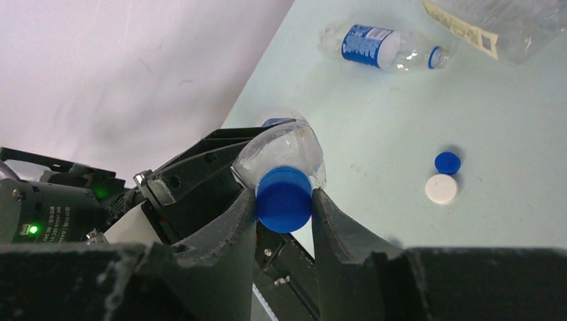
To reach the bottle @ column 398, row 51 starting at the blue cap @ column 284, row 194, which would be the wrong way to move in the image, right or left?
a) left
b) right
a)
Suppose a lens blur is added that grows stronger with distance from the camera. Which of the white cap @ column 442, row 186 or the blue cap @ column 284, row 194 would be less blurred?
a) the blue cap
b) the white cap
a)
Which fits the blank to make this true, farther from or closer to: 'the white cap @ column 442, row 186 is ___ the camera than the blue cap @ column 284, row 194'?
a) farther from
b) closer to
a)
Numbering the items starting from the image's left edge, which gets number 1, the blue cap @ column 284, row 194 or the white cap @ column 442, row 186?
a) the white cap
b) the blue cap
b)
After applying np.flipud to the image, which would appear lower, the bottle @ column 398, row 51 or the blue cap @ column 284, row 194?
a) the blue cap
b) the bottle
b)
